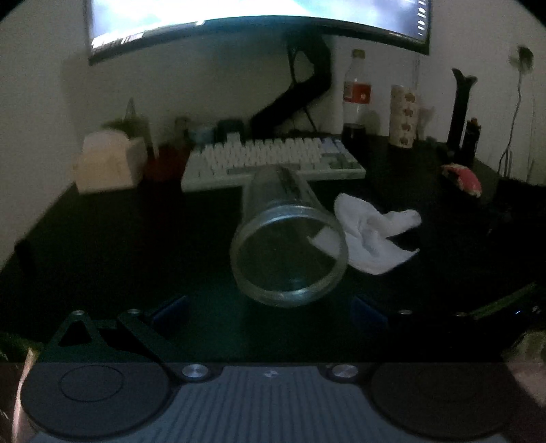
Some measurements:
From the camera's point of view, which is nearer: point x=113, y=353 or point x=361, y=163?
point x=113, y=353
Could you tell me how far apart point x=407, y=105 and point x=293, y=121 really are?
31.5 centimetres
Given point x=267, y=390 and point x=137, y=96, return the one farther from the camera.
point x=137, y=96
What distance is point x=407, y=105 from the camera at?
50.0 centimetres
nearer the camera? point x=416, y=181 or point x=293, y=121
point x=416, y=181
